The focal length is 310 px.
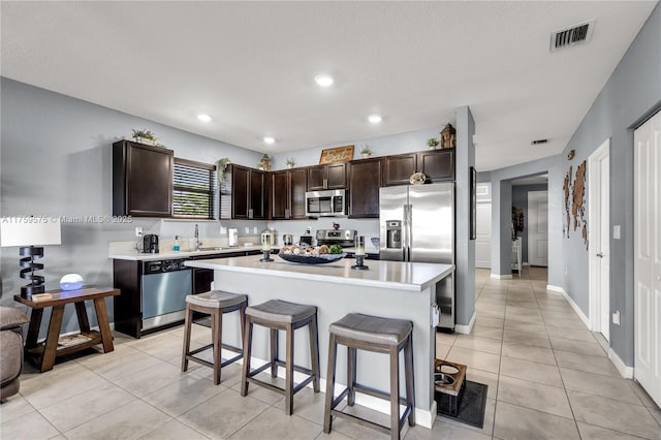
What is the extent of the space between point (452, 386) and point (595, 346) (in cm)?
235

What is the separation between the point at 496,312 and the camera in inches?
182

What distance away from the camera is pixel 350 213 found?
16.1 feet

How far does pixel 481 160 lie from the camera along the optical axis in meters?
6.53

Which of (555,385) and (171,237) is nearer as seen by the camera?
(555,385)

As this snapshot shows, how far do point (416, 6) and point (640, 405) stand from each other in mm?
3124

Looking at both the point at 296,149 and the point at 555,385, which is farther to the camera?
the point at 296,149

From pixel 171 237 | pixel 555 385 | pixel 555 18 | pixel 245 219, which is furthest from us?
pixel 245 219

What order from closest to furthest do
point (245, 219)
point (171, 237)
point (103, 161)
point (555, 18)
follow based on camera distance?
1. point (555, 18)
2. point (103, 161)
3. point (171, 237)
4. point (245, 219)

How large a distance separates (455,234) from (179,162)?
3.91 m

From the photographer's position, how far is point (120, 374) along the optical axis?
2.67m

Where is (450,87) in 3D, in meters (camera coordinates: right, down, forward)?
(1.21, -1.34, 3.15)

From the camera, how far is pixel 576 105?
11.9 ft

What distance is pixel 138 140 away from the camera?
3838mm

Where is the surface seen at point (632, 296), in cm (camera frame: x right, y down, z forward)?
(241, 61, 249)

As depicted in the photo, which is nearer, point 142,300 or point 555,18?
point 555,18

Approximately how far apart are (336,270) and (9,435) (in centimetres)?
222

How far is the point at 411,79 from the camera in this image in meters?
2.99

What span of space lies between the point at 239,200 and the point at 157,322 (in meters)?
2.18

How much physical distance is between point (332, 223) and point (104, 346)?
11.4 feet

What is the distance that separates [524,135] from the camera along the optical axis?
4797 mm

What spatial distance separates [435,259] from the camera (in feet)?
12.5

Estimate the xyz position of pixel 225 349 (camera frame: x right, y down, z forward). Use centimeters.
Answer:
(-96, 119, 287)
